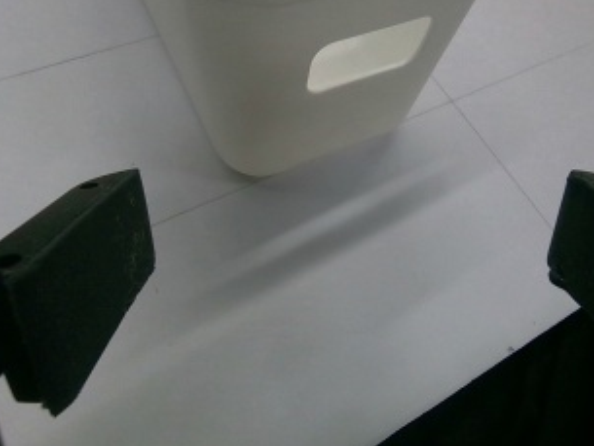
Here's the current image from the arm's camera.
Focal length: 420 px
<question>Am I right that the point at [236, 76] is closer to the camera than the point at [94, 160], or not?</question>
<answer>yes</answer>
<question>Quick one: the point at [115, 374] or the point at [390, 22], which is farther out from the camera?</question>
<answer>the point at [115, 374]</answer>
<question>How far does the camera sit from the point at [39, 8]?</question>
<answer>0.209 m</answer>
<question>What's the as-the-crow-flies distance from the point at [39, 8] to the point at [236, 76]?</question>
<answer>0.155 m</answer>
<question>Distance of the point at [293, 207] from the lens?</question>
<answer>0.174 m</answer>
